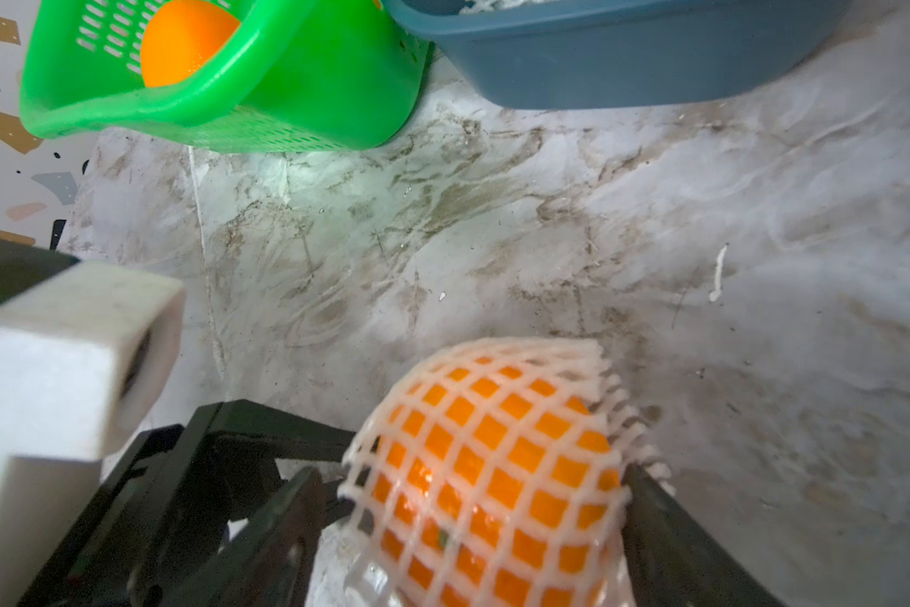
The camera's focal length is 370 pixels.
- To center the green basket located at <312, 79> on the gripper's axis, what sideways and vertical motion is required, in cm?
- 6.5 centimeters left and 8.8 centimeters up
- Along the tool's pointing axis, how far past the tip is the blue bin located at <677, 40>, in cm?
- 6.2 centimeters
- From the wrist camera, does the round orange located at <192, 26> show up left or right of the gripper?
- left
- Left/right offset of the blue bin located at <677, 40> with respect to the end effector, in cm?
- 5.9 centimeters right
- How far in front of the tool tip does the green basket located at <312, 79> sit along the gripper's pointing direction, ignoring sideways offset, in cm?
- 10.1 centimeters
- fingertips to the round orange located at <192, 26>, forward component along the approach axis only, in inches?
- 7.5 inches
